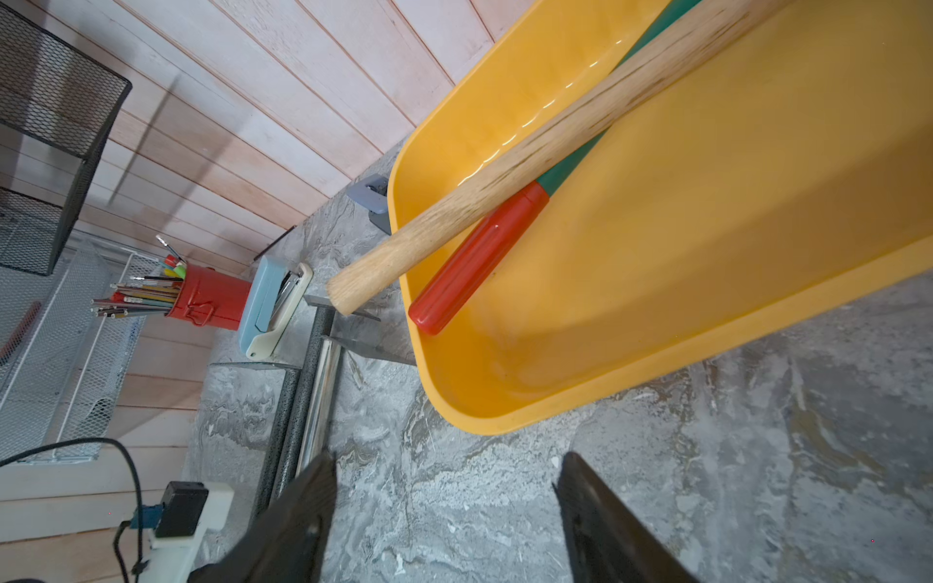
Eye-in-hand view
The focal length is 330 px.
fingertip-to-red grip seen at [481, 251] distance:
13 cm.
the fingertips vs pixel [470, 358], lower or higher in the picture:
Lower.
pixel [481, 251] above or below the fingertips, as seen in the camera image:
Above.
